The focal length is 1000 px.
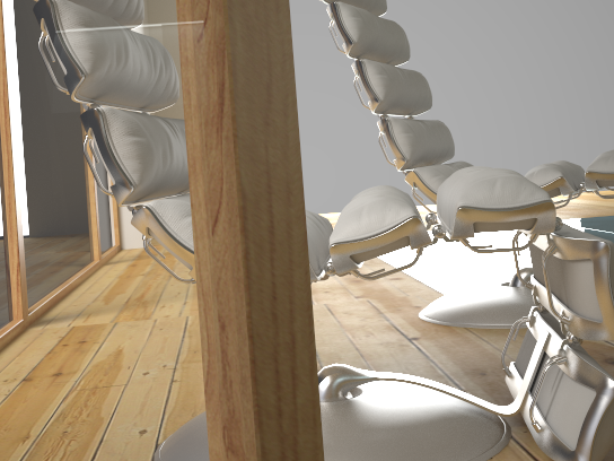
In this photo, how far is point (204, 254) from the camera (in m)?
0.79

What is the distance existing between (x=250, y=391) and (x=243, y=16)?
0.30 metres

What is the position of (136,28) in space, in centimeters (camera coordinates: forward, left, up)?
(73, 13, 15)

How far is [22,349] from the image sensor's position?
659mm

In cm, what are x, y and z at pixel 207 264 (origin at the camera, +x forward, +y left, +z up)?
(79, 8, -3)

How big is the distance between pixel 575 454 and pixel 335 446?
1.02 ft

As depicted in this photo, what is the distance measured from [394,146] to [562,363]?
1136 millimetres

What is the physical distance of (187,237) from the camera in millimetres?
773

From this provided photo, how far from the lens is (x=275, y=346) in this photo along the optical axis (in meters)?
0.83

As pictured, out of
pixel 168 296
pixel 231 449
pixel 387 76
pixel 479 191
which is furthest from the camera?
pixel 387 76

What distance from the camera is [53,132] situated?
677 millimetres

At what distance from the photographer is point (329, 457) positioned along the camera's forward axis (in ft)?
4.47

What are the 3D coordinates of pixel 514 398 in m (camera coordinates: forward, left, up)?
(1.61, -0.33, -0.26)

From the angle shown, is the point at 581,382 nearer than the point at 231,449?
No

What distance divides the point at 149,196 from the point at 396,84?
184cm

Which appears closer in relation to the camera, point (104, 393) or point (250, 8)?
point (104, 393)

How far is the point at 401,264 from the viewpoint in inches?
154

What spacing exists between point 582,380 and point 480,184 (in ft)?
0.92

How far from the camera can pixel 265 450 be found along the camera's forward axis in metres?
0.82

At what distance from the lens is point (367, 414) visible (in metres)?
1.47

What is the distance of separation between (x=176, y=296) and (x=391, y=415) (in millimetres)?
767

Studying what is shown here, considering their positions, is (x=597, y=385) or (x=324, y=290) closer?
(x=597, y=385)

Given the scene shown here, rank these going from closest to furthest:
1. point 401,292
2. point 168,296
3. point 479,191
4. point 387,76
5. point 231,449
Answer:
point 168,296, point 231,449, point 479,191, point 387,76, point 401,292
